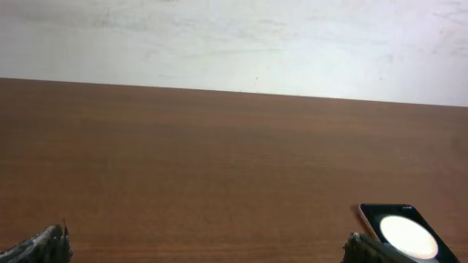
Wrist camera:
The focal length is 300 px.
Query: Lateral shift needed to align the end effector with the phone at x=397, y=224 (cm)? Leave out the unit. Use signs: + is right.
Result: 20.9
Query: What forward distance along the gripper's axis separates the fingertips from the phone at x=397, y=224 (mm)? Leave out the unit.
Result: 186
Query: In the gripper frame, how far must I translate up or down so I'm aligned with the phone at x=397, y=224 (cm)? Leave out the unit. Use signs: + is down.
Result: 15.7
